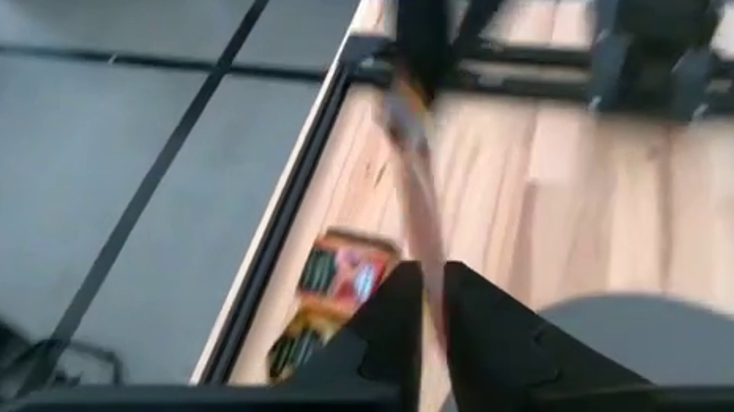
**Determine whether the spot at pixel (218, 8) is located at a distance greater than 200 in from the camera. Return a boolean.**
false

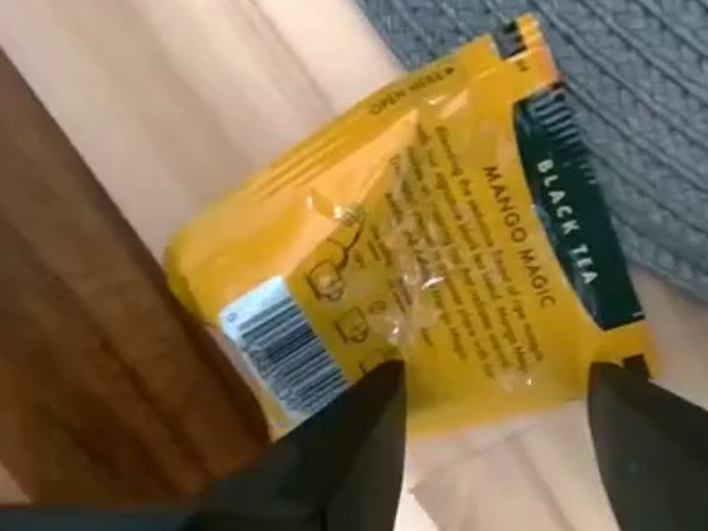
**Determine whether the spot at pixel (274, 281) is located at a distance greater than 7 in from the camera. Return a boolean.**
false

